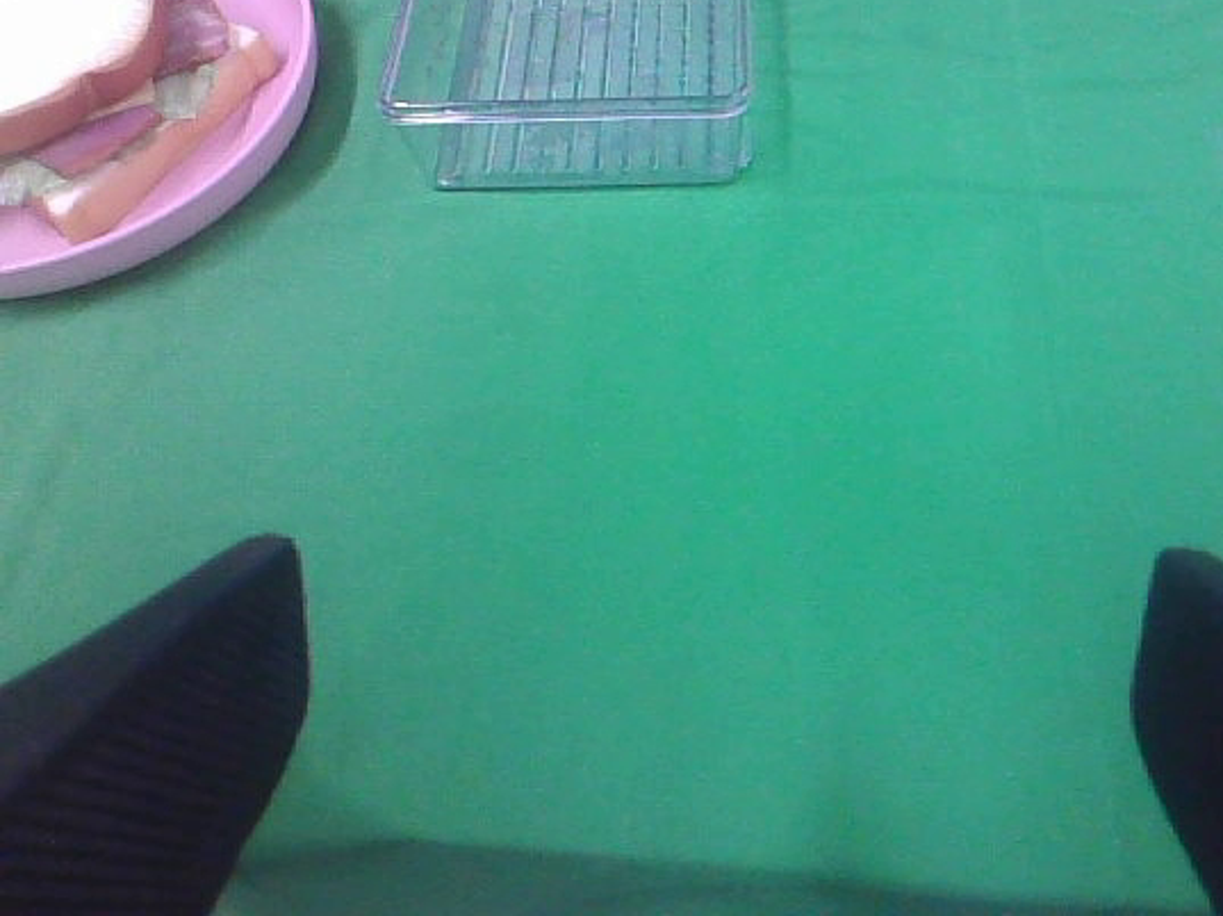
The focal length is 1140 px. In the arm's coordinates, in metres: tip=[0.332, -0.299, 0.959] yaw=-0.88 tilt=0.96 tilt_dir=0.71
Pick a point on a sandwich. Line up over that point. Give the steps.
Sandwich: at (80, 51)
Going straight down, the gripper lands at: (726, 909)
Gap right in the image ≈ -0.234 m
Gap up in the image ≈ 0.278 m
Image right, in the arm's axes = (cos(yaw), sin(yaw)) = (cos(-0.88), sin(-0.88)) = (0.637, -0.771)
Image up, in the arm's axes = (-sin(yaw), cos(yaw)) = (0.771, 0.637)
Move = gap right * image right + gap up * image up = -0.234 * (0.637, -0.771) + 0.278 * (0.771, 0.637) = (0.065, 0.358) m
Target = tip + move = (0.332, -0.299) + (0.065, 0.358) = (0.397, 0.059) m
Distance to move = sqrt(0.065^2 + 0.358^2) = 0.364 m
Lined up before moving (within 0.02 m)? 0.364 >= 0.02, so no
